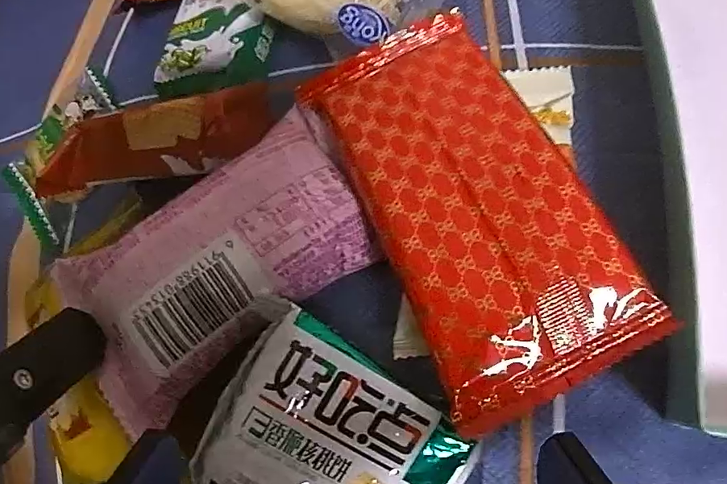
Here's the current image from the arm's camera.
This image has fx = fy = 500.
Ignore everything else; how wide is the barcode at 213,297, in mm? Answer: 18 mm
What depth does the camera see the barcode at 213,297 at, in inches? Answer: 5.9 in
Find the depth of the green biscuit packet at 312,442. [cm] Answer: 13.8 cm
